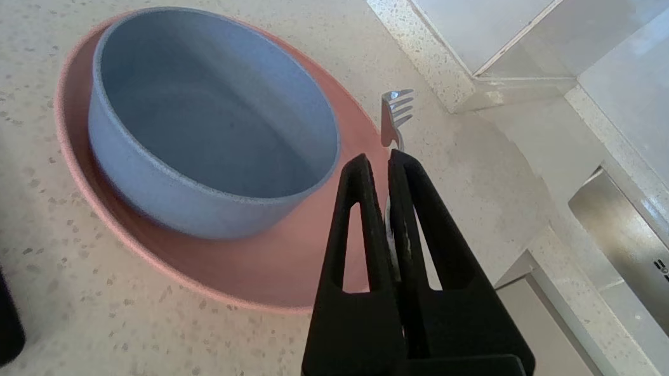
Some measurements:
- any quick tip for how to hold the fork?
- grip the handle, not the tines
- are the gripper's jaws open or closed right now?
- the jaws look nearly closed, with the fork between them.
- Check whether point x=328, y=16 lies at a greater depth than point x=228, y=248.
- yes
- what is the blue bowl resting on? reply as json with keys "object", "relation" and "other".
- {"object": "blue bowl", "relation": "on", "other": "pink plate"}
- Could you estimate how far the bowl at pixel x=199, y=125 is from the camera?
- roughly 240 mm
